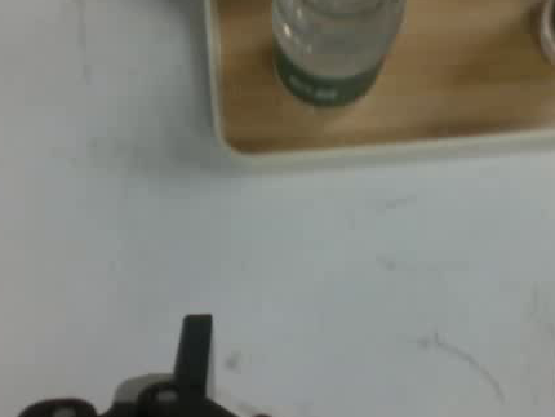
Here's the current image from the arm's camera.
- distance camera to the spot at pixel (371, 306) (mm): 452
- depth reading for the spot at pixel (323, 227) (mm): 456
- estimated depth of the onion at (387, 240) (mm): no onion in view
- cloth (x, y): not in view
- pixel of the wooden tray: (460, 83)
